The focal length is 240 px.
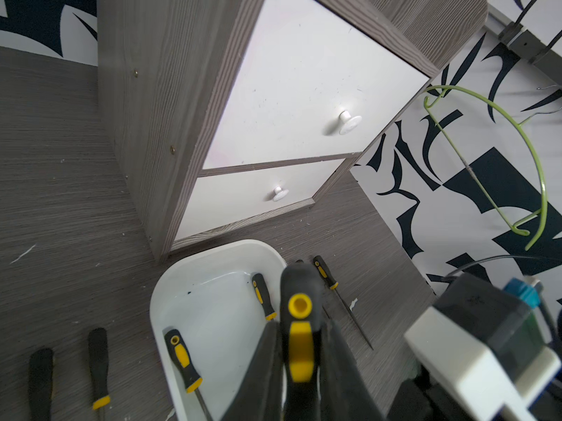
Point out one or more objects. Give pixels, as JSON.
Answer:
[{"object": "held file", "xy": [298, 287]}]

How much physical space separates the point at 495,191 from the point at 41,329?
2.612ft

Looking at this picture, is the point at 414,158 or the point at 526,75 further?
the point at 414,158

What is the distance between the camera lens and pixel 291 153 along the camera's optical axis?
0.887ft

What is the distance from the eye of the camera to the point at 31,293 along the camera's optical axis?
248 millimetres

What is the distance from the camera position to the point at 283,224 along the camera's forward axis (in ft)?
1.49

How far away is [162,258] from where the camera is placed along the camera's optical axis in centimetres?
30.9

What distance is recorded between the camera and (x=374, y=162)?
2.396ft

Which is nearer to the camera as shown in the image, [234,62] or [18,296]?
[234,62]

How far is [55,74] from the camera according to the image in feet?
1.29

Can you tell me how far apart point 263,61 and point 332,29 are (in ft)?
0.17

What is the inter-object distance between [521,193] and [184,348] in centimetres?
70.1

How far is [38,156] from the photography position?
1.044 feet

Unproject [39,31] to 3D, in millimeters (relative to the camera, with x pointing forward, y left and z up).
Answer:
(399, 388, 271)

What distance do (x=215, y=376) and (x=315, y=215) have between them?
1.087ft

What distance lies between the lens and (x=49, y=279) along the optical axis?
259 millimetres

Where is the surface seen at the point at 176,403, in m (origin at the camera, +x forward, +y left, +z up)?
(0.201, 0.083, -0.146)

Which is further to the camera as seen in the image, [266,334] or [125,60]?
[125,60]
